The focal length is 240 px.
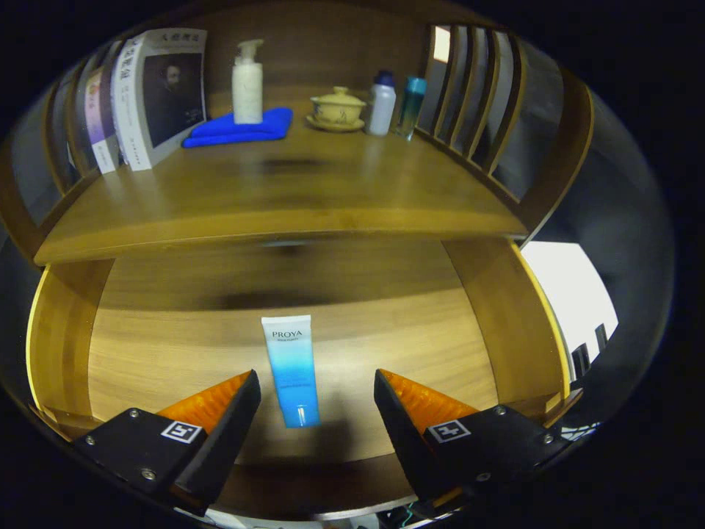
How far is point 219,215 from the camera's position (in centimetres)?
15.0

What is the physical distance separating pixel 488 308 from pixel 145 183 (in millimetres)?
420

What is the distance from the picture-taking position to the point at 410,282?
29.0 cm

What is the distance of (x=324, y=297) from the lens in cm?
25.4

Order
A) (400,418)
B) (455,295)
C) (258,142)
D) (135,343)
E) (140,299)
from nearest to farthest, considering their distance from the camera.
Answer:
(400,418)
(135,343)
(140,299)
(258,142)
(455,295)

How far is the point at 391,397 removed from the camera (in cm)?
10.8

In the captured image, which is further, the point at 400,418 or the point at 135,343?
the point at 135,343

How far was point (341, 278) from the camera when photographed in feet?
0.90

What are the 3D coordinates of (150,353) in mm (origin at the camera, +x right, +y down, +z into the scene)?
(-203, 104, 164)

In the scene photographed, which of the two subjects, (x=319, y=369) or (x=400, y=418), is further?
(x=319, y=369)

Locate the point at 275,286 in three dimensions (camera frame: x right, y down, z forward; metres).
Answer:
(-0.083, 0.027, 0.250)

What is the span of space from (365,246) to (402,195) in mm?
119

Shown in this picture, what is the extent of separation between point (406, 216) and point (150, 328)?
0.932 feet

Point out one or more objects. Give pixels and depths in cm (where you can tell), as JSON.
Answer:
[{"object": "white pump bottle", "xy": [247, 84]}, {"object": "saucer", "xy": [336, 127], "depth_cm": 28.4}, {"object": "countertop", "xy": [280, 198], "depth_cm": 17.3}, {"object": "wooden drawer", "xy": [59, 346]}, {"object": "folded blue cloth", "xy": [240, 128], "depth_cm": 23.4}]

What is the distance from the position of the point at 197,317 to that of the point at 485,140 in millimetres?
428

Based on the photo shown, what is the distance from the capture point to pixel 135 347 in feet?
0.53

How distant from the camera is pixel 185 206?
0.497ft

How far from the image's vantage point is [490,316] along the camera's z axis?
25.0 centimetres
